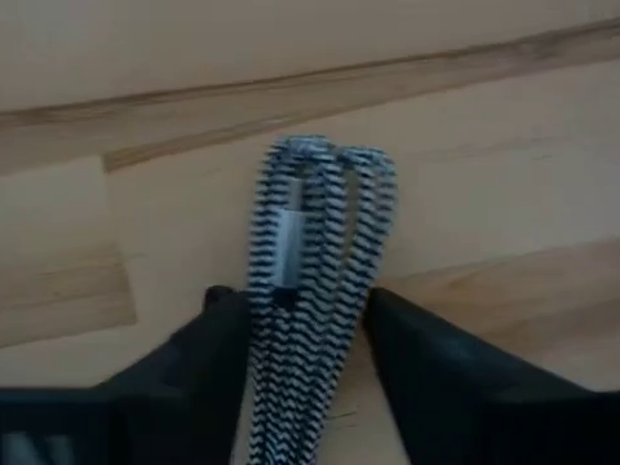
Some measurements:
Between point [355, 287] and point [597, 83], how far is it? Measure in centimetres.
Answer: Between point [597, 83] and point [355, 287], the distance is 7.9 cm.
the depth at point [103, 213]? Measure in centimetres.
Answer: The camera sees point [103, 213] at a depth of 10.9 cm.
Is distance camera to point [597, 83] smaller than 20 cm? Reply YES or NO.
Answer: YES
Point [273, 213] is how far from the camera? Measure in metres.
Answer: The range from the camera to point [273, 213] is 0.095 m.
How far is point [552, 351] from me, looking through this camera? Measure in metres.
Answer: The range from the camera to point [552, 351] is 0.115 m.
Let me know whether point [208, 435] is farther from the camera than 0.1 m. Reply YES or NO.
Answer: NO
